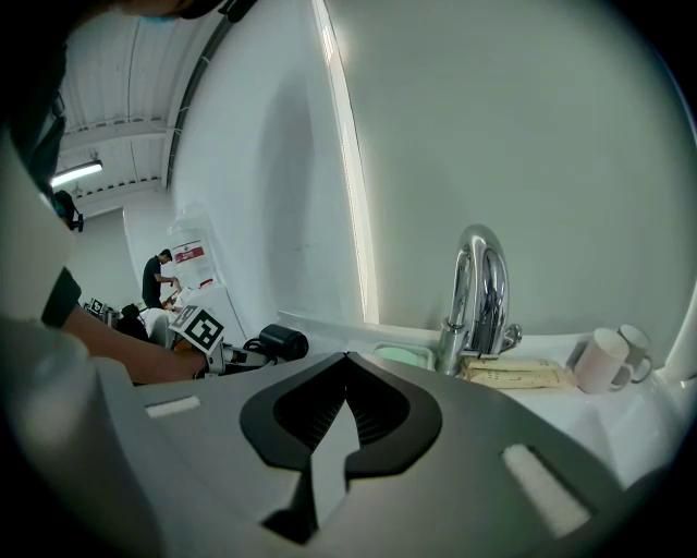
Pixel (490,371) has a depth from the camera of 191 mm.
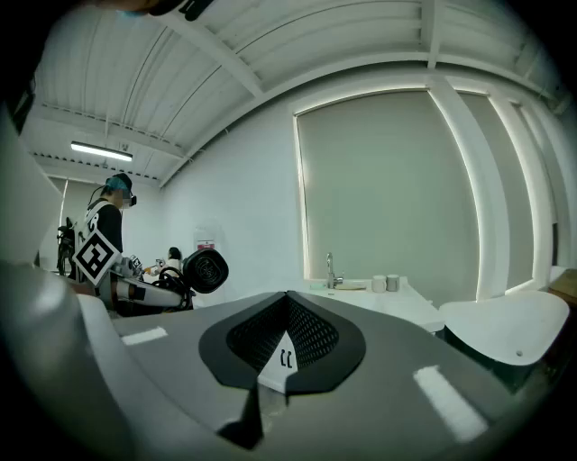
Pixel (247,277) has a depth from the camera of 1277 mm.
